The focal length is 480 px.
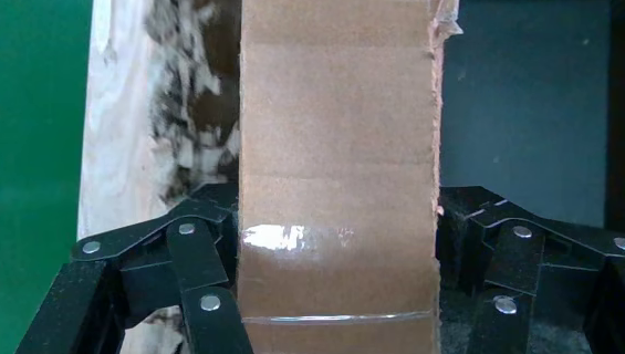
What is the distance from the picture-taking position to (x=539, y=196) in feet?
1.076

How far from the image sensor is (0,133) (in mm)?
368

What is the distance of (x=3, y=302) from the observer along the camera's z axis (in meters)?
0.389

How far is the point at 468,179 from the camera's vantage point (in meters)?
0.332

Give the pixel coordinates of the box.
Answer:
[339,137]

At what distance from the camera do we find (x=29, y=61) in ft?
1.168

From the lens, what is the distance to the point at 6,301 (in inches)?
15.32
